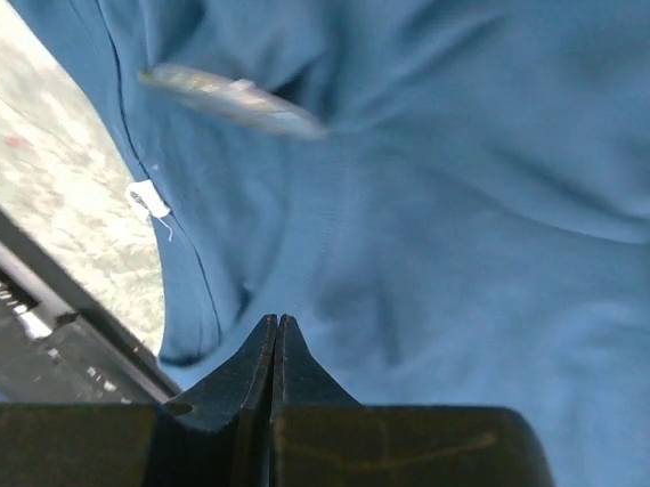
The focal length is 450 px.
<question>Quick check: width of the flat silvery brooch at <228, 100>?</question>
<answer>14 millimetres</answer>
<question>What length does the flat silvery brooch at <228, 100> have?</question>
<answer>63 millimetres</answer>
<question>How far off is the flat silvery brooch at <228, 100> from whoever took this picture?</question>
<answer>148 millimetres</answer>
